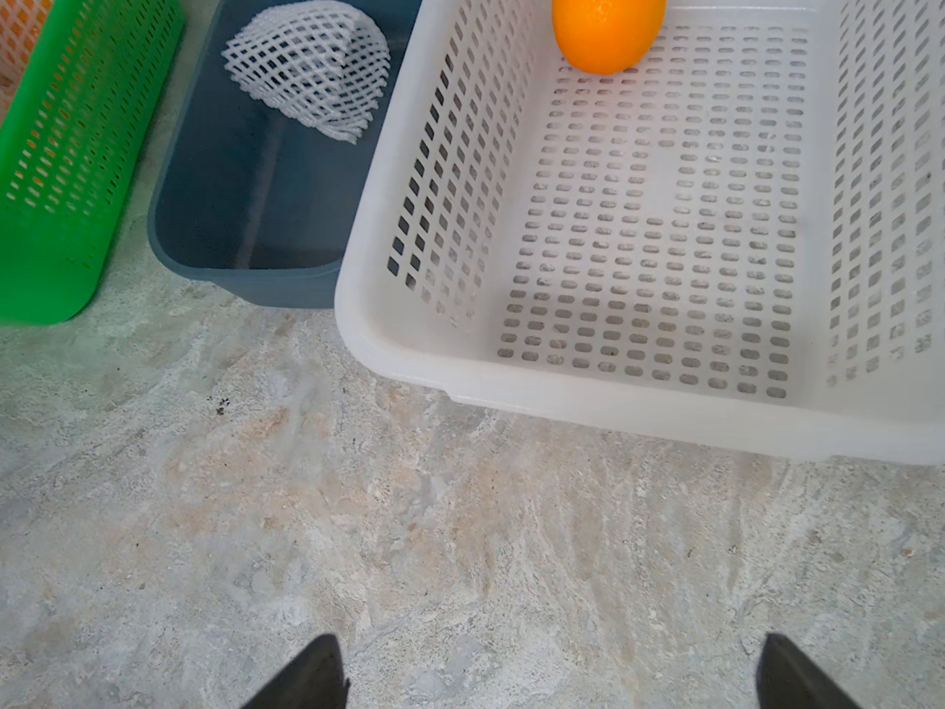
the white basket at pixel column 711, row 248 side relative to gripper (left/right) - Right
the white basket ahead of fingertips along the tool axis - 24 centimeters
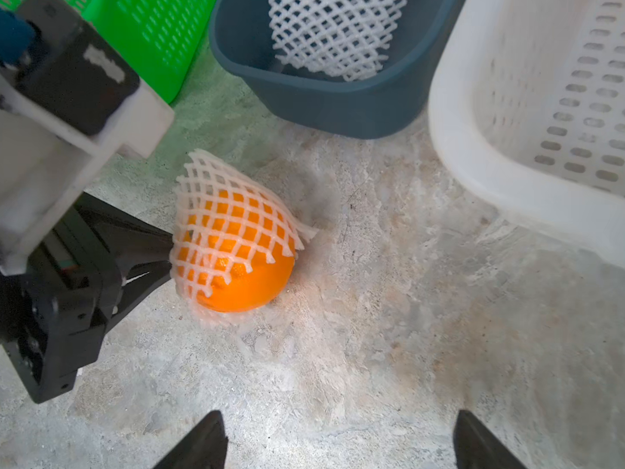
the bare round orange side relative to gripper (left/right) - Left
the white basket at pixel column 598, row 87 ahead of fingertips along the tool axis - 14 centimeters
